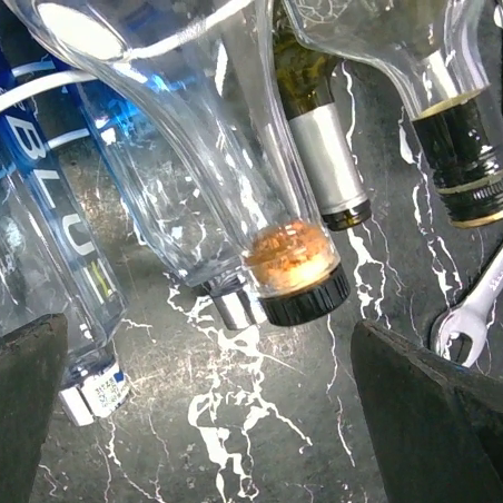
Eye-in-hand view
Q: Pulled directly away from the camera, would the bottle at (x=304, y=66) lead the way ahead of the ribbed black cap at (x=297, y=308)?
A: Yes.
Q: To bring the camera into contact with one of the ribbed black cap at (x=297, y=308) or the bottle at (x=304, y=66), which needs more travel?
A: The bottle.
